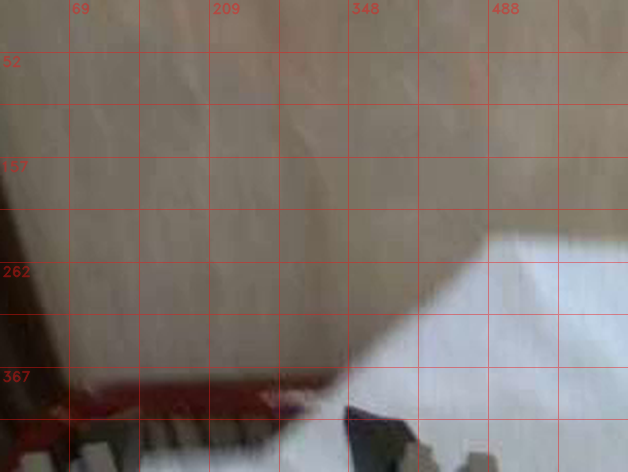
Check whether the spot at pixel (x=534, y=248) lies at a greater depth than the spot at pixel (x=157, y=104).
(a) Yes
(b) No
(a)
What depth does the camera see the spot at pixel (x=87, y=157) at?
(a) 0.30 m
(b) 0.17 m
(a)
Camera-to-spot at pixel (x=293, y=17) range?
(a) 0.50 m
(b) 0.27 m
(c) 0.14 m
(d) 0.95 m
(b)
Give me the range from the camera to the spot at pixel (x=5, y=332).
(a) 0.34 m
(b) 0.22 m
(a)
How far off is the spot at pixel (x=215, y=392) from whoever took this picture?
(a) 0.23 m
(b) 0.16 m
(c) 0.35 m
(c)
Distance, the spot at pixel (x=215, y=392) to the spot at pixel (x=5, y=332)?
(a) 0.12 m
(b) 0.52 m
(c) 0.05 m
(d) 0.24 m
(a)
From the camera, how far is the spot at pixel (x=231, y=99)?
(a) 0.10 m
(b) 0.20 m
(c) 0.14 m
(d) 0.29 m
(d)
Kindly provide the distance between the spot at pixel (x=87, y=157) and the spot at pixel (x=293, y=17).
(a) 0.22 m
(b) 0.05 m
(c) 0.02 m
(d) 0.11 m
(d)
